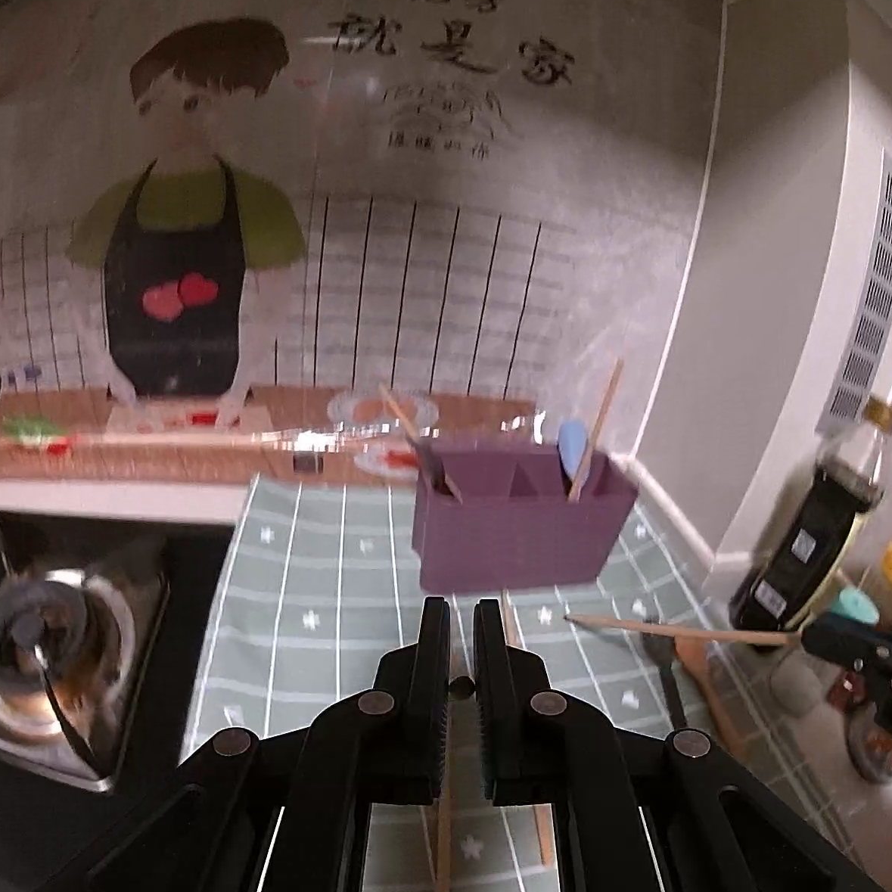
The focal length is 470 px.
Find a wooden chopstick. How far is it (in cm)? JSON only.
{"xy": [584, 620], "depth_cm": 39.3}
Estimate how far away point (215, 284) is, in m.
0.374
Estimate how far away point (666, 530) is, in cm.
47.4
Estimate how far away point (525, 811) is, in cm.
24.3
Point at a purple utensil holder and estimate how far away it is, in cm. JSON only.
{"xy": [517, 532], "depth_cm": 37.4}
